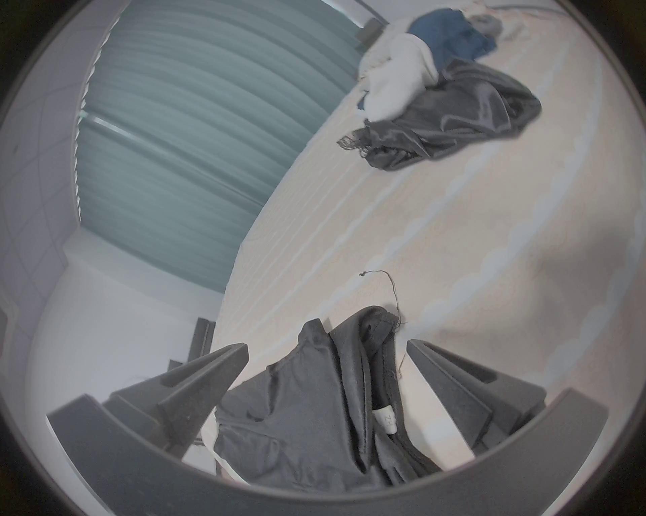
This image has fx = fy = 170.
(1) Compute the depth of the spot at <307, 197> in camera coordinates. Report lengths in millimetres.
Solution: Seen from the camera, the spot at <307, 197> lies at a depth of 462mm.
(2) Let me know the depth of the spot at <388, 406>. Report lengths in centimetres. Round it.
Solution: The camera sees the spot at <388, 406> at a depth of 10cm.
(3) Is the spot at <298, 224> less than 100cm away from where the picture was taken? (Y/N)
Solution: Y.
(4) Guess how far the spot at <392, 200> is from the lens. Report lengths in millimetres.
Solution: The depth of the spot at <392, 200> is 196mm.
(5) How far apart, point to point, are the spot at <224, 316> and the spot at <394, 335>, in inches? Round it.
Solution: Going straight from the spot at <224, 316> to the spot at <394, 335> covers 36in.
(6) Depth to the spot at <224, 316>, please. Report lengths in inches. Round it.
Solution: The spot at <224, 316> sits 32in from the camera.
